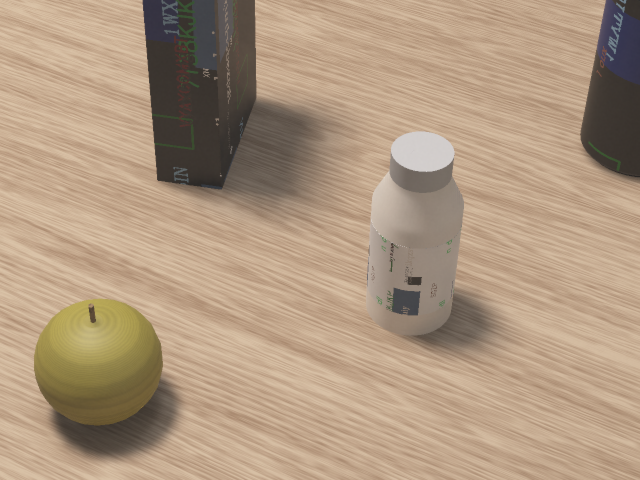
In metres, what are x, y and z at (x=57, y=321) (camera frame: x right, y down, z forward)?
(-0.121, 0.038, 0.621)

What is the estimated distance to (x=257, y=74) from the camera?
2.791ft

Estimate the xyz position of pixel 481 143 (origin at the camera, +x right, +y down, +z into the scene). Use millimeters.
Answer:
(97, -58, 804)

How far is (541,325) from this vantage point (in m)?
0.696

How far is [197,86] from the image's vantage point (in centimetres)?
72.0

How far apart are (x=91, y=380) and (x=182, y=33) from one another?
0.646 ft

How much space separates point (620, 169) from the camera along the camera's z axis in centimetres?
77.9

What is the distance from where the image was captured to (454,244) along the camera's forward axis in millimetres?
657

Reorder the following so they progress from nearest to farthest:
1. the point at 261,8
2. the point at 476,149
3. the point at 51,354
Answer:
the point at 51,354, the point at 476,149, the point at 261,8

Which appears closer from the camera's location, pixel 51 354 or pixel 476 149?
pixel 51 354

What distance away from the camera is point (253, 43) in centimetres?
79.8

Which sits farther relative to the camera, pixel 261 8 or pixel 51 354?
pixel 261 8

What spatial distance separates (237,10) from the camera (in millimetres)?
740

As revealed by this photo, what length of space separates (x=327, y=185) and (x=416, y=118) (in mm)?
84

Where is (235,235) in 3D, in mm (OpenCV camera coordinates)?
(-47, -2, 741)

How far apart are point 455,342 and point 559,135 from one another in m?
0.187

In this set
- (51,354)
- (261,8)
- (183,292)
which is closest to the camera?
(51,354)

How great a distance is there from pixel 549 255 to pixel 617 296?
45 millimetres

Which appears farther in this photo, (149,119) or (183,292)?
(149,119)

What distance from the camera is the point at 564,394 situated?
0.662 metres

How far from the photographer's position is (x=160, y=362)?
2.067 ft

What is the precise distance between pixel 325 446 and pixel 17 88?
0.336m
